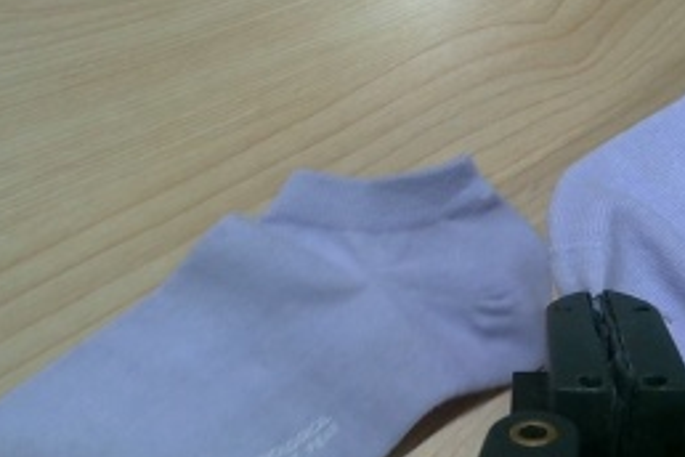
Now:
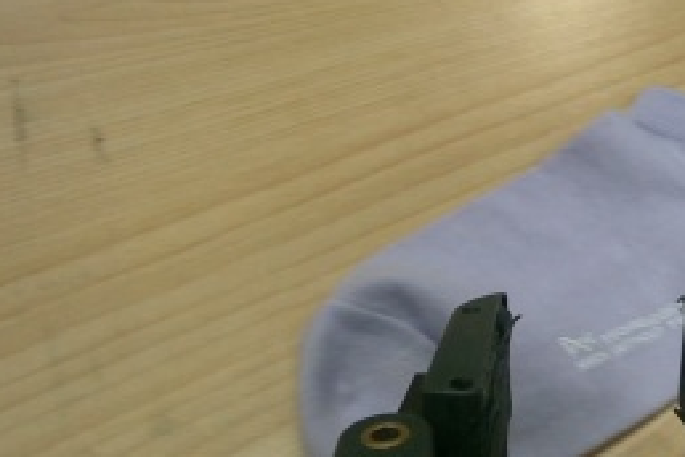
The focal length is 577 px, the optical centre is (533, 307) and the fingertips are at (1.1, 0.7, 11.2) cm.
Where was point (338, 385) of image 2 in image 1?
out of view
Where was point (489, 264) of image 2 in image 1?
[100, 416]
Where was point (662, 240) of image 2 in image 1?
[298, 354]
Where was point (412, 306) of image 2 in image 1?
out of view
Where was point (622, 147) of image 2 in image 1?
[243, 257]
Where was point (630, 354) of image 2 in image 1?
out of view
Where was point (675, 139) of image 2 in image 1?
[323, 228]
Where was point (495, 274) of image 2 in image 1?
[105, 429]
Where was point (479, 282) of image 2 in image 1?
[83, 444]
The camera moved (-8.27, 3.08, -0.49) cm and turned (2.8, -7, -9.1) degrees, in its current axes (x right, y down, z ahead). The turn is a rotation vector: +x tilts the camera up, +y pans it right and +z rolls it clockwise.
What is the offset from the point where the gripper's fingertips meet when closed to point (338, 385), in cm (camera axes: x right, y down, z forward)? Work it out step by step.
In image 1: out of view, so can't triangulate
Depth by eye ≈ 14.0 cm
Right of the camera = (x - centre x) · depth / focal length = (338 - 533) · 14.0 / 577 = -4.7 cm
Down from the camera = (y - centre y) · depth / focal length = (385 - 307) · 14.0 / 577 = 1.9 cm
Offset = (right, down, depth) - fingertips = (-4.7, 1.9, 14.0) - (1.1, 0.7, 11.2) = (-5.8, 1.2, 2.8) cm
Is that point where the fingertips would close? no
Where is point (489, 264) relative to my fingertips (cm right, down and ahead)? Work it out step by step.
In image 1: (100, 416)
Lens distortion: small
Without the rotation = (100, 416) rotated by (-2.8, 7, 9.1) degrees = (186, 376)
Parallax in x = 186 - 489 = -303 px
Pixels from centre = 186 - 533 = -347 px
Depth = (focal length · move right - pixels from centre · move ahead) / parallax = (577 · (-8.27) - (-347) · (-0.49)) / (-303) = (-4771.79 - 170.03) / (-303) = -4941.82 / (-303) = 16.3 cm
Right of the camera = (x - centre x) · depth / focal length = (489 - 533) · 16.3 / 577 = -1.2 cm
Down from the camera = (y - centre y) · depth / focal length = (264 - 307) · 16.3 / 577 = -1.2 cm
Offset = (right, down, depth) - fingertips = (-1.2, -1.2, 16.3) - (1.1, 0.7, 11.2) = (-2.3, -1.9, 5.1) cm
Is that point where the fingertips would close? no
